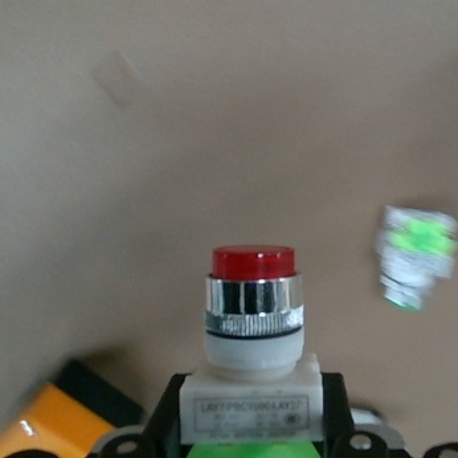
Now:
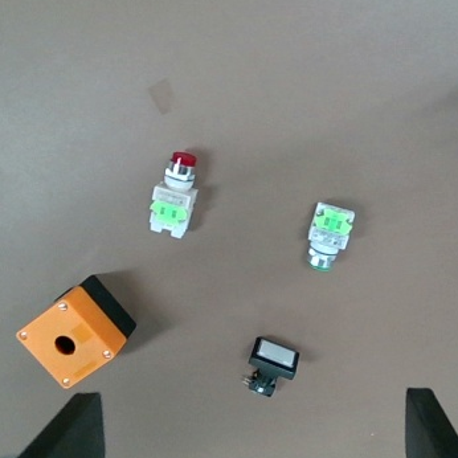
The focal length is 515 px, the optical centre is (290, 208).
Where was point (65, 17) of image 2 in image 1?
out of view
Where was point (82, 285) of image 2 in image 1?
[59, 382]
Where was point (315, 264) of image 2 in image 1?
[398, 301]
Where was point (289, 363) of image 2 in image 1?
hidden
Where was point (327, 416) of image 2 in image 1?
out of view
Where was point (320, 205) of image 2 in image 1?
[398, 215]
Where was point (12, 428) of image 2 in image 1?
out of view
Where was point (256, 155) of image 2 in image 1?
[282, 150]
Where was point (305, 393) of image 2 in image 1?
out of view
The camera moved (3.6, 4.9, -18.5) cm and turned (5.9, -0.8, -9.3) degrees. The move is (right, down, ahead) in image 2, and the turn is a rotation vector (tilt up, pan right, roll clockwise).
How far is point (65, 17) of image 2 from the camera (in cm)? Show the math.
Match in image 1: out of view, so can't triangulate
Depth by eye ≈ 48.1 cm
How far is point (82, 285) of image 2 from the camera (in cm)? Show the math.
Match in image 1: (59, 382)
Lens distortion: small
Corrected for the turn = (59, 382) rotated by (-5.9, 0.8, 9.3) degrees = (29, 401)
Disparity in y = 401 − 285 = 116 px
Pixels from centre = 401 − 208 = 193 px
Depth = (focal length × move down − pixels from centre × move ahead) / disparity = (515 × 4.9 − 193 × (-18.5)) / 116 = (2523.5 − (-3570.5)) / 116 = 6094 / 116 = 52.5 cm
